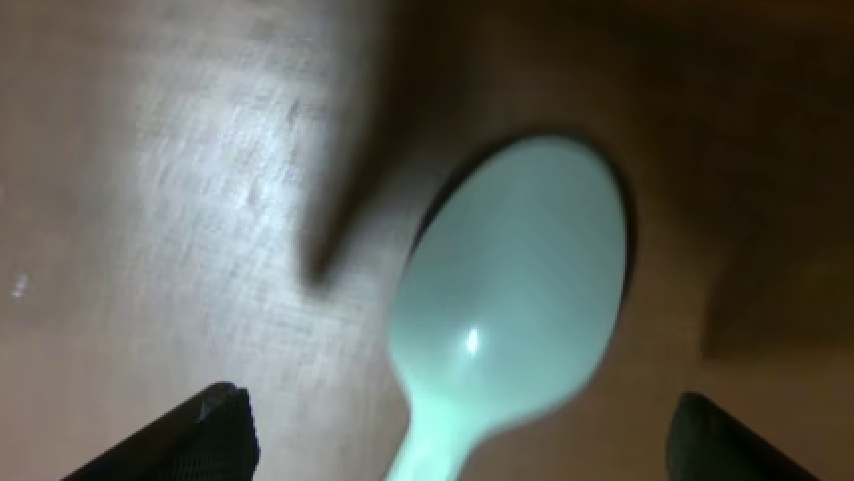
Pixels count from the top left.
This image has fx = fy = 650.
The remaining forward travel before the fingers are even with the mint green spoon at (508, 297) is 10 millimetres.
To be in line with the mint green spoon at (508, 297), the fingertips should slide 9 millimetres to the right.
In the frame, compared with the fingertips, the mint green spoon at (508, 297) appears higher.
